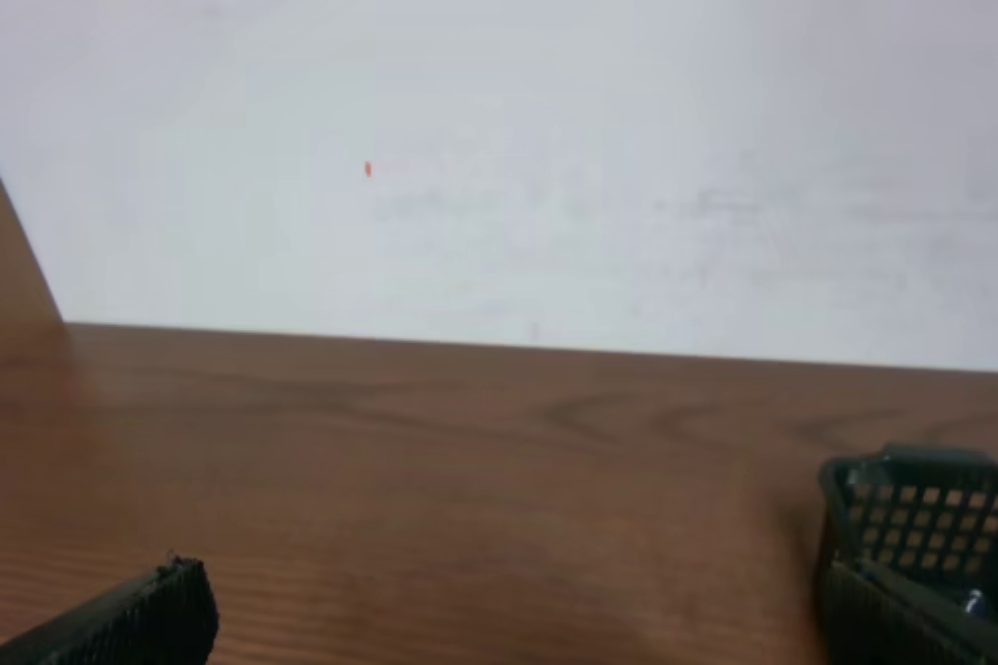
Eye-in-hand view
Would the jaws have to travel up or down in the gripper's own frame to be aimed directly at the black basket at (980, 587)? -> down
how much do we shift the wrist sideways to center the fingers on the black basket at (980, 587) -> 10.7 inches right
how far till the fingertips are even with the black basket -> 8.2 inches
